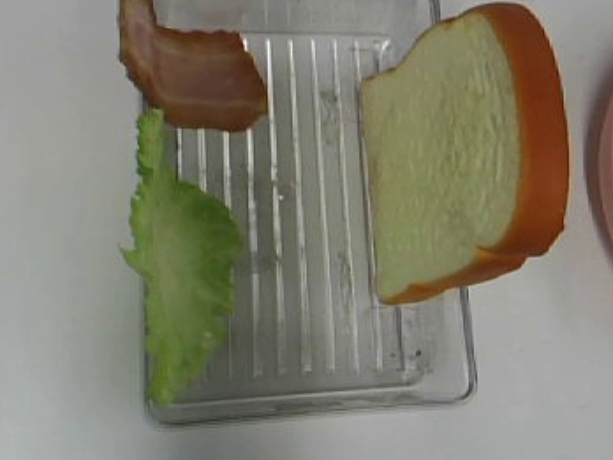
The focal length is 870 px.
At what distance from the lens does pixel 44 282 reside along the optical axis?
0.38 m

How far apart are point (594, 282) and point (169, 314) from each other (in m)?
0.21

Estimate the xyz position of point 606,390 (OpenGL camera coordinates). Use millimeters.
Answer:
(144, -77, -418)

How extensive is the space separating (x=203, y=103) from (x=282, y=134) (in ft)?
0.13

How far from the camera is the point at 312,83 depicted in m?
0.42

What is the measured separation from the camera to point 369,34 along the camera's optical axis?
42.9 centimetres

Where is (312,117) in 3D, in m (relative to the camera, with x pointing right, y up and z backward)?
(0.003, 0.054, -0.416)

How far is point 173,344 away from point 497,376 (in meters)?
0.15

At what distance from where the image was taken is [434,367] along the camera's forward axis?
1.328ft

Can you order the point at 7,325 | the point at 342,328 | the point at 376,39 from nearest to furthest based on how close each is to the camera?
the point at 7,325 → the point at 342,328 → the point at 376,39

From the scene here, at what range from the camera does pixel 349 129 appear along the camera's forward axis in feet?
1.37

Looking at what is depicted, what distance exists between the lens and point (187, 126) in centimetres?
40.0

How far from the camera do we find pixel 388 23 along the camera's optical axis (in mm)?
422

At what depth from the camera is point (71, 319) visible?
1.240ft

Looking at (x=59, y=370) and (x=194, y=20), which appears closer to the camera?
(x=59, y=370)

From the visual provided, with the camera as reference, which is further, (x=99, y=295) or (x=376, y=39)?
(x=376, y=39)

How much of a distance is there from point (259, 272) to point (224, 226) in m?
0.03

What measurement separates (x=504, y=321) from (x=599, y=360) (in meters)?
0.05

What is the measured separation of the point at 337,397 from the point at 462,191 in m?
0.12

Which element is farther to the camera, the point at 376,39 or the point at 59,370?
the point at 376,39

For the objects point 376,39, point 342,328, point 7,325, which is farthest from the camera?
point 376,39

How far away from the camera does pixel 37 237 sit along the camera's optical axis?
38.2 centimetres

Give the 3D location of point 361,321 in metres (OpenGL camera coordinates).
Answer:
(0.026, -0.042, -0.402)
